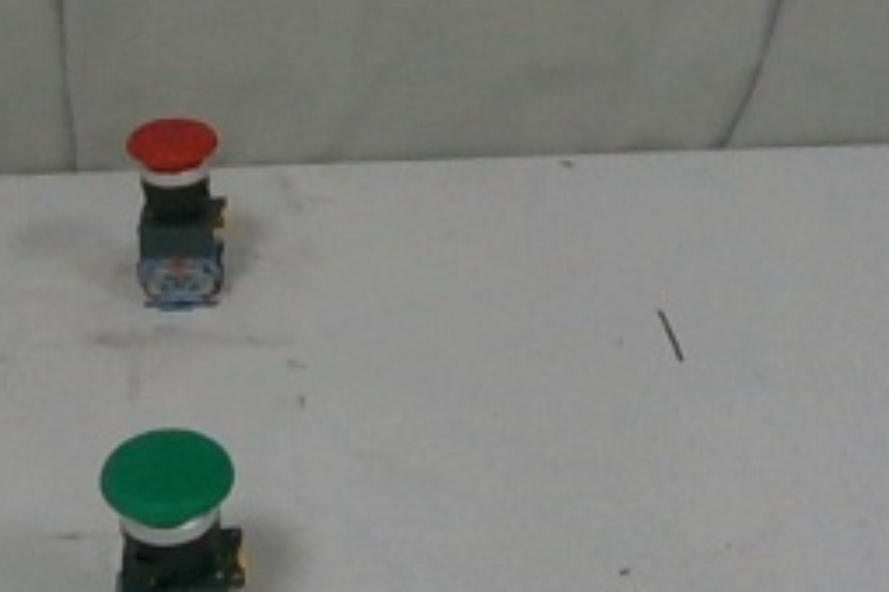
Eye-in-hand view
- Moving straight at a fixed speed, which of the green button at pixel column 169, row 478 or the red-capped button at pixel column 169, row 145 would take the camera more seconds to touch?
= the red-capped button
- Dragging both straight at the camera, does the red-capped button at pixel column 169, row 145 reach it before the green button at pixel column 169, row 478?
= no
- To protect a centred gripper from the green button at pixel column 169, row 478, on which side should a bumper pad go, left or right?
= left
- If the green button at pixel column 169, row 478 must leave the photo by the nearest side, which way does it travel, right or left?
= left
